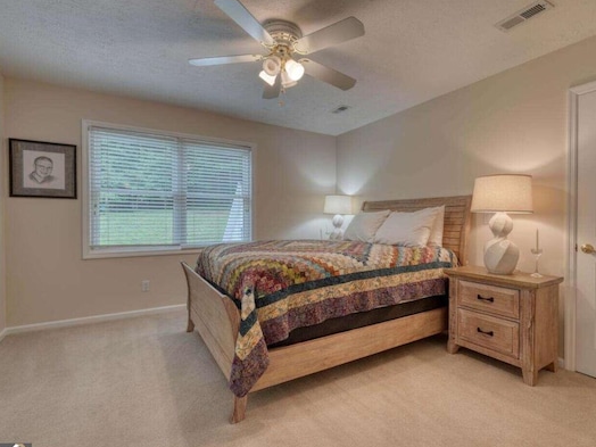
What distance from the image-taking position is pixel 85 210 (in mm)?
3618

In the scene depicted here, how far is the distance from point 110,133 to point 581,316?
485 centimetres

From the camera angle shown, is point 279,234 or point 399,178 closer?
point 399,178

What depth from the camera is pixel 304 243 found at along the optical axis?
10.3 ft

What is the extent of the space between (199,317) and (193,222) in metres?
1.71

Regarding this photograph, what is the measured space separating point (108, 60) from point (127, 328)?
102 inches

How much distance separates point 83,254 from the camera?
361 cm

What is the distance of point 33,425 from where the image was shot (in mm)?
1856

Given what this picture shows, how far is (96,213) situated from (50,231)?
0.43 metres

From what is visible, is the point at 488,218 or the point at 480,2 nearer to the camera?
the point at 480,2

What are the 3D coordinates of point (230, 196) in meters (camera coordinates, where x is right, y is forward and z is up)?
(-0.91, 4.41, 0.38)

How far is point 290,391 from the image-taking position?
2.10 meters

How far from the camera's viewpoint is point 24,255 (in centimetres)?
339

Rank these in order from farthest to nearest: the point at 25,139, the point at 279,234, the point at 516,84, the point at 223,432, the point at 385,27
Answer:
the point at 279,234, the point at 25,139, the point at 516,84, the point at 385,27, the point at 223,432

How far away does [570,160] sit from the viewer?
225 centimetres

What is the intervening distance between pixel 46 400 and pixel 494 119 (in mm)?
4067

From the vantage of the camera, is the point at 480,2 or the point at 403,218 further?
the point at 403,218

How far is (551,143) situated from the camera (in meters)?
2.38

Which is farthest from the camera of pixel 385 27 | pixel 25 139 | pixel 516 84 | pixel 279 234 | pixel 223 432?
pixel 279 234

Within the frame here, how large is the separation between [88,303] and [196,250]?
4.06ft

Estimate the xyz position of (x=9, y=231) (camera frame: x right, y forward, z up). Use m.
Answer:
(-2.81, 3.32, -0.08)

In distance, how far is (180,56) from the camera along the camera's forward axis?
2.76 metres

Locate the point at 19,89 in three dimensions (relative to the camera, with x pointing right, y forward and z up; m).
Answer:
(-2.74, 3.35, 1.33)
